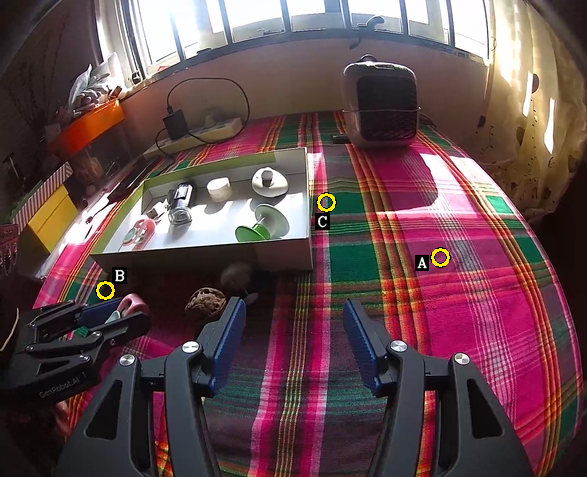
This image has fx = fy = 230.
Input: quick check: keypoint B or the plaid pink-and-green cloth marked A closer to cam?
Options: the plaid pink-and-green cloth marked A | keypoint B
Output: the plaid pink-and-green cloth marked A
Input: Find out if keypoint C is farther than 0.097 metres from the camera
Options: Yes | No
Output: Yes
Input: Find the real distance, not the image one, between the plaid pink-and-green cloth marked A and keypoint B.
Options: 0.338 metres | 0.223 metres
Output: 0.338 metres
